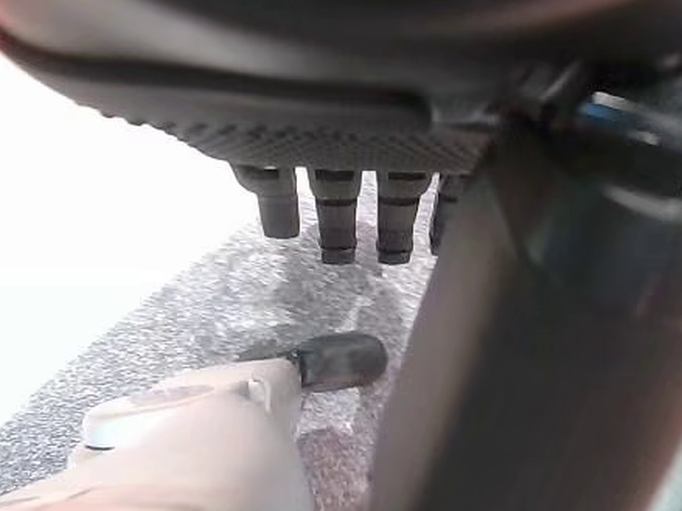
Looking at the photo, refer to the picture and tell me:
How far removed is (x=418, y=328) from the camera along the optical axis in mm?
89

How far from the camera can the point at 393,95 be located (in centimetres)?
6.3

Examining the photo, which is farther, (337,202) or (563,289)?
(337,202)

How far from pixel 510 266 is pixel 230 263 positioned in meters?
0.592

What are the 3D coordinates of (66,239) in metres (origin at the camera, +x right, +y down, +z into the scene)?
(-0.357, -0.019, 0.629)

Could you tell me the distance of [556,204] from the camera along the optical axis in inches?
2.19

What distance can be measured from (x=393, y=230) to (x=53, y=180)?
61.0 cm

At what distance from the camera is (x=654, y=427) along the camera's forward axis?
0.196 feet

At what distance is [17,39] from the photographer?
0.062 metres

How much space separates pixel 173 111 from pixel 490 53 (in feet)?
0.149

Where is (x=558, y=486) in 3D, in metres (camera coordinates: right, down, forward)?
(0.033, 0.035, 0.067)

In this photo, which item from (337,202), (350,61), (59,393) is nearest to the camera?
(350,61)

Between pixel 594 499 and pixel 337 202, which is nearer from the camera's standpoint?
pixel 594 499

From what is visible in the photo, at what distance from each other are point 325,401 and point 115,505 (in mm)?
474

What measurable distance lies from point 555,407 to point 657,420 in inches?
0.50

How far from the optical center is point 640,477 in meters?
0.063

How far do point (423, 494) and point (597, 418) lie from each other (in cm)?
3.6

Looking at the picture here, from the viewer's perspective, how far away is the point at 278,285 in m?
0.627

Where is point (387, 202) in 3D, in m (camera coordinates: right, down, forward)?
(0.017, -0.019, 0.169)

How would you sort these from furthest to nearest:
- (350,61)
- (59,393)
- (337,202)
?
1. (59,393)
2. (337,202)
3. (350,61)

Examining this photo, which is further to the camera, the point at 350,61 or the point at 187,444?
the point at 187,444

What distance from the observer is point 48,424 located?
1.932 ft

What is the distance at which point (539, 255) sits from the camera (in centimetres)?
6.0
